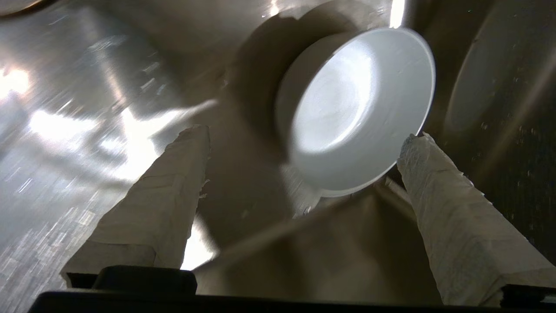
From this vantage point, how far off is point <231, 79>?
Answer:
198 millimetres
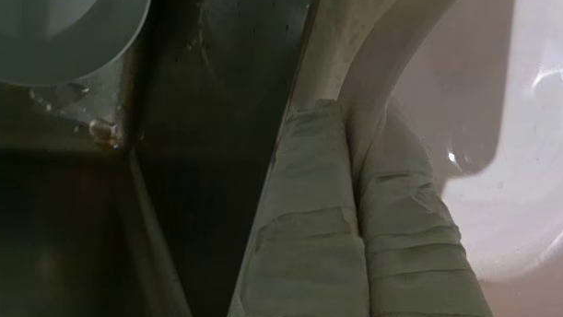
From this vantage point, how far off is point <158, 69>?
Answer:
381 millimetres
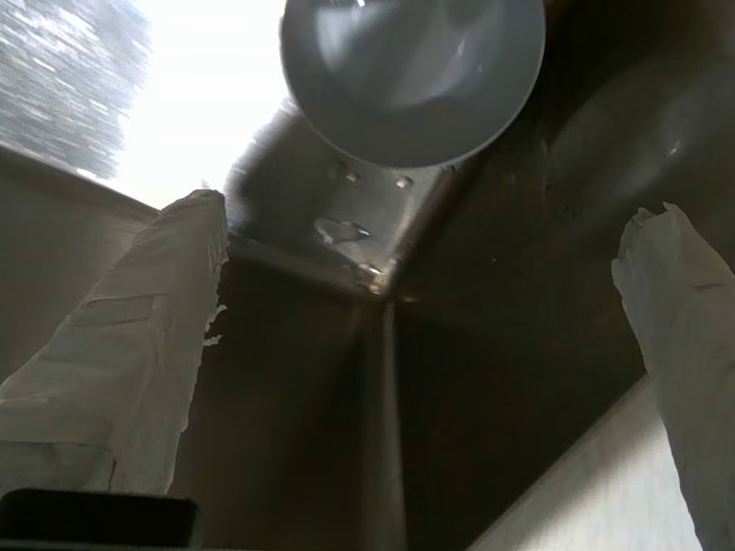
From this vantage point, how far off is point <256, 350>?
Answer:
358 millimetres
